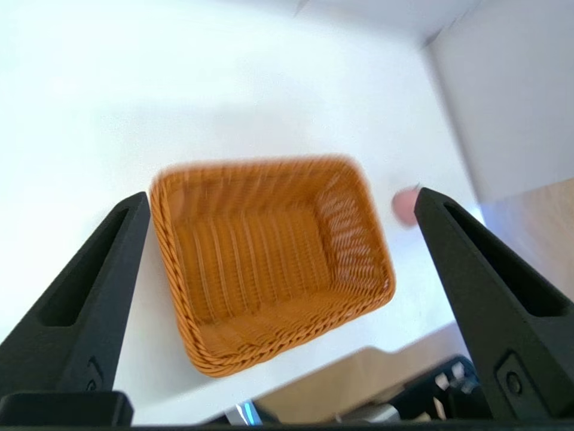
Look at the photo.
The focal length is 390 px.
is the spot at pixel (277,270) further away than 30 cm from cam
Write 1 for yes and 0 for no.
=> 1
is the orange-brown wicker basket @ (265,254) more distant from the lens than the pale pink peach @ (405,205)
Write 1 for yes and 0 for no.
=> 0
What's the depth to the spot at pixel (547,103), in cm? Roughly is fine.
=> 80 cm
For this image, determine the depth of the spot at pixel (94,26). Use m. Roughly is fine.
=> 0.47 m
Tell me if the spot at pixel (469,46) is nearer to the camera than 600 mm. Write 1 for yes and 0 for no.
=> 0
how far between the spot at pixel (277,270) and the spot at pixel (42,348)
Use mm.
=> 446 mm
